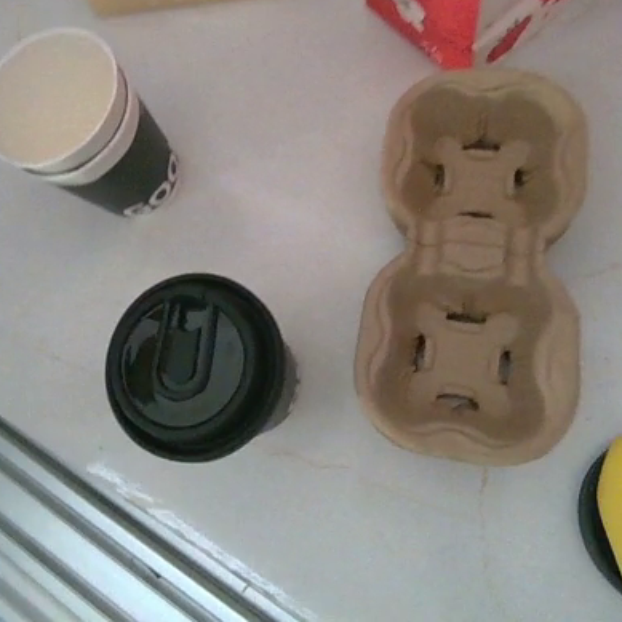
**Moving the takeout coffee cup near (61, 114) away from the photo's centre by pulling: which side is the puller on, right or left? Return JSON.**
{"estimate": "left"}

**Would a line sliding down from the top of the photo reach the takeout coffee cup near (61, 114) before the brown cardboard cup carrier near (466, 362)? Return JSON.**
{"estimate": "yes"}

**If the brown cardboard cup carrier near (466, 362)'s image x-coordinate (increasing rightward) were mistakenly reported using the black lid near (195, 362)'s, would the value be too large or too small? Return JSON.**
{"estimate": "too small"}

**From the viewpoint of someone facing the lens, which side is the takeout coffee cup near (61, 114) on when compared to the black lid near (195, 362), right or left? Return JSON.**
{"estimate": "right"}

**If the brown cardboard cup carrier near (466, 362) were shoved to the left across the picture, would it head toward the edge or the middle? Return JSON.**
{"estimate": "the middle"}

**Which of the black lid near (195, 362) or the takeout coffee cup near (61, 114) survives longer if the picture is cropped downward from its top? Return JSON.**
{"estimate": "the black lid"}

